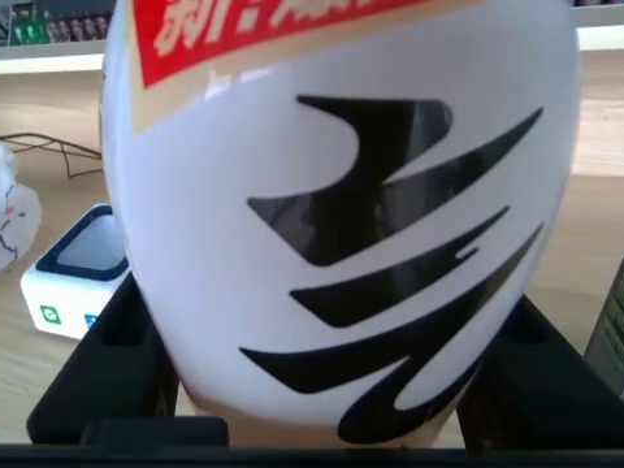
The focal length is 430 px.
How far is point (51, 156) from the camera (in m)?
0.764
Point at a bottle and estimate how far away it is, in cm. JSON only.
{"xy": [337, 195], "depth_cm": 5.3}
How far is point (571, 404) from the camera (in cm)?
6.9
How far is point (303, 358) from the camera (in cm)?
6.6
